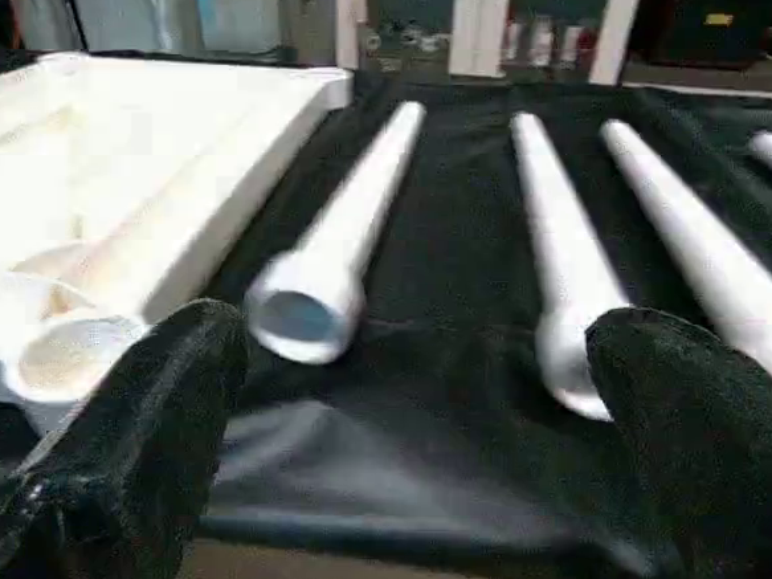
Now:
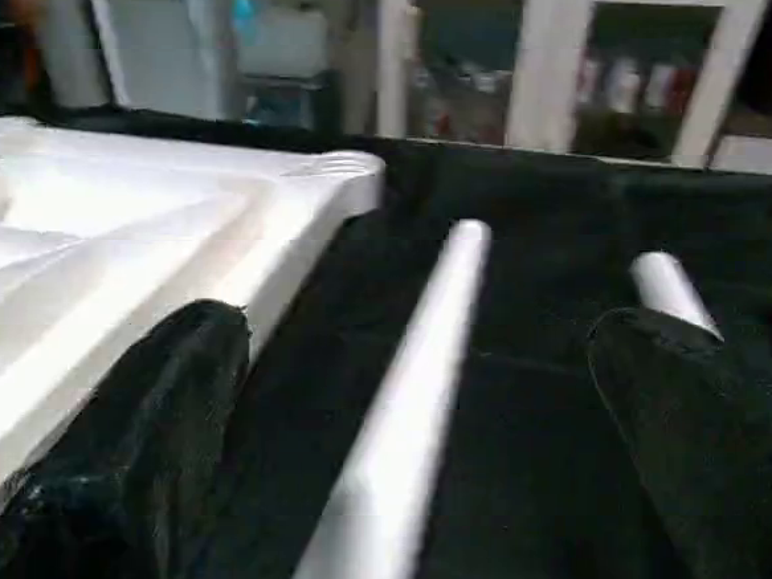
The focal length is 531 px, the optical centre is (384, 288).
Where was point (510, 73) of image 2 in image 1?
[448, 35]
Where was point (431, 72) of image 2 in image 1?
[381, 35]
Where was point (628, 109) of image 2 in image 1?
[546, 63]
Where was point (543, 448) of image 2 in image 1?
[449, 191]
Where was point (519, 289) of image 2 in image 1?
[441, 139]
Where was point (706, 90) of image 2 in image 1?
[607, 47]
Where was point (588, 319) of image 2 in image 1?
[482, 150]
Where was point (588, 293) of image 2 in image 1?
[484, 140]
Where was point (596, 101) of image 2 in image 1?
[519, 57]
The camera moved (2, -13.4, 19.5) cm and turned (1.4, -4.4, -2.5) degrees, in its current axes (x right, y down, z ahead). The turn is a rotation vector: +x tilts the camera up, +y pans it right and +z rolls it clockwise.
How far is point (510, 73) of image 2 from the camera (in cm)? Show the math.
In image 1: (448, 35)
Lens distortion: small
With the camera's turn undone = (448, 35) rotated by (-1.4, 4.4, 2.5) degrees = (500, 51)
Shift in y = 51 - 73 = -22 px
Pixels from centre = 51 - 288 = -237 px
Depth = (focal length × move down - pixels from centre × move ahead) / shift = (531 × (-13.4) - (-237) × 19.5) / (-22) = (-7115.4 - (-4621.5)) / (-22) = -2493.9 / (-22) = 113.4 cm
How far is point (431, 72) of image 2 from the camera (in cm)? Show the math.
In image 1: (381, 35)
Lens distortion: small
With the camera's turn undone = (381, 35) rotated by (-1.4, 4.4, 2.5) degrees = (432, 51)
Shift in y = 51 - 72 = -21 px
Pixels from centre = 51 - 288 = -237 px
Depth = (focal length × move down - pixels from centre × move ahead) / shift = (531 × (-13.4) - (-237) × 19.5) / (-21) = (-7115.4 - (-4621.5)) / (-21) = -2493.9 / (-21) = 118.8 cm
